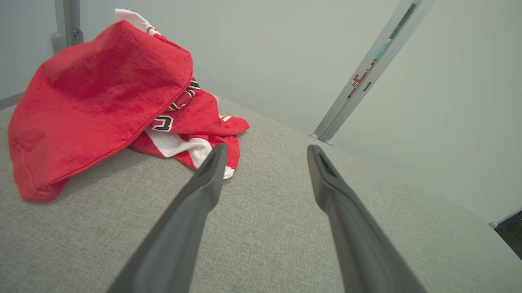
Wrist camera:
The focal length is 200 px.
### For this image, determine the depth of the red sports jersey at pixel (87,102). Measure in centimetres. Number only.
20.4

